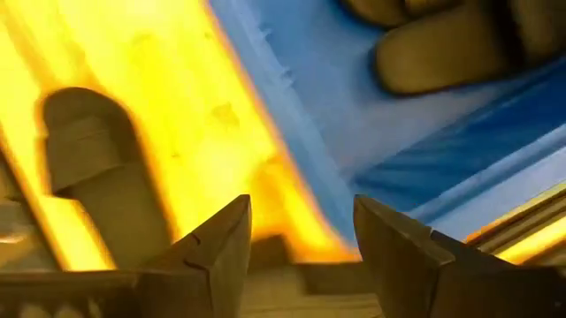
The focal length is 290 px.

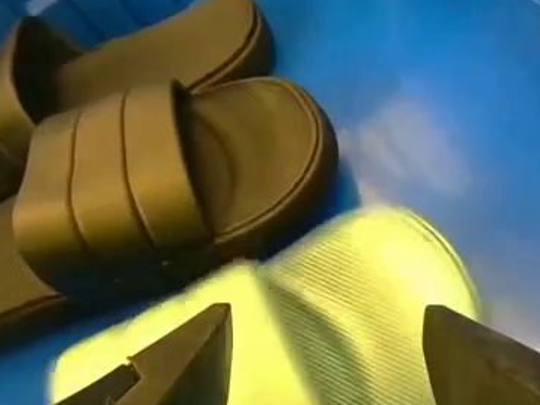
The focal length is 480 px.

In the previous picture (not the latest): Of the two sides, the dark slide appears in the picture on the left.
